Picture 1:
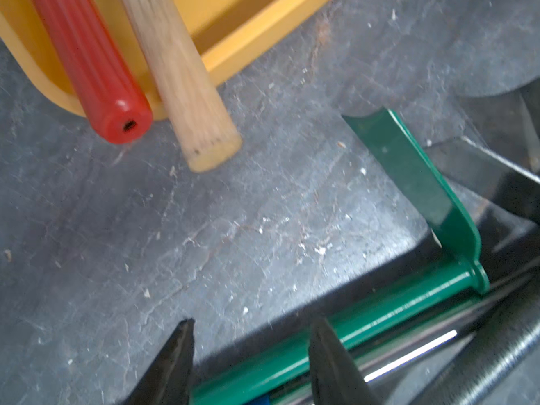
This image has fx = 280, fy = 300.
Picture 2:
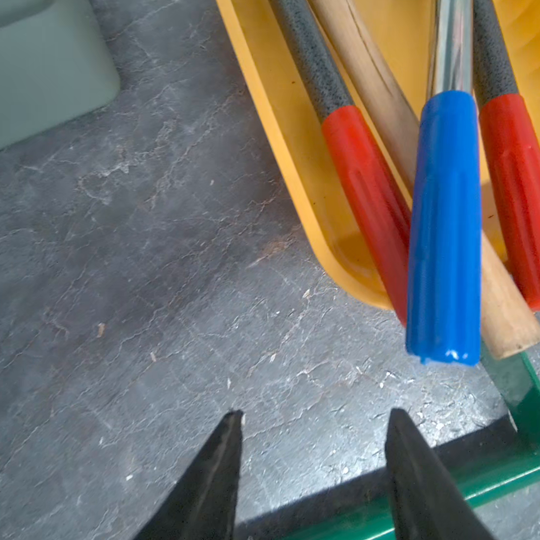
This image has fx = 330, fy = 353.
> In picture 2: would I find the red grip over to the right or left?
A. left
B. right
B
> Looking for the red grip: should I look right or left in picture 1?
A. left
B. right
A
